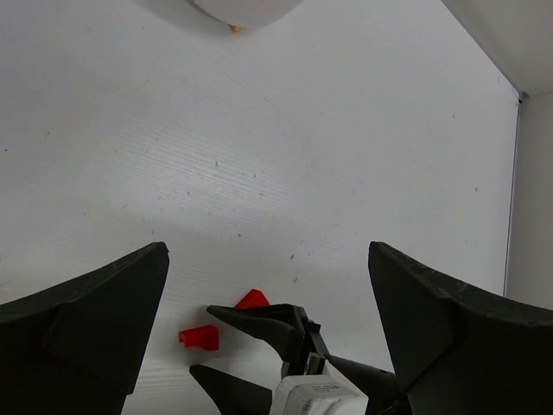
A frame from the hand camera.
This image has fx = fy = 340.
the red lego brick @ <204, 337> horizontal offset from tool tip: 61 mm to the left
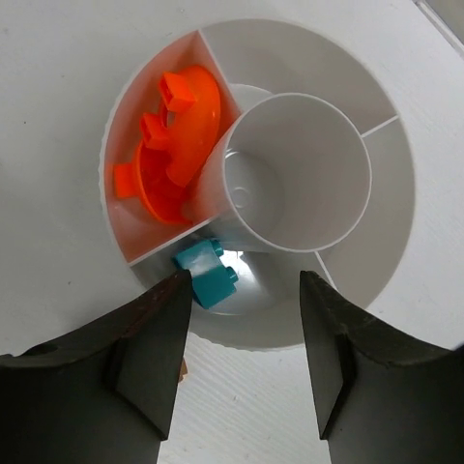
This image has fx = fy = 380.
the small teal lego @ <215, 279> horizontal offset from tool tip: 15 mm to the left
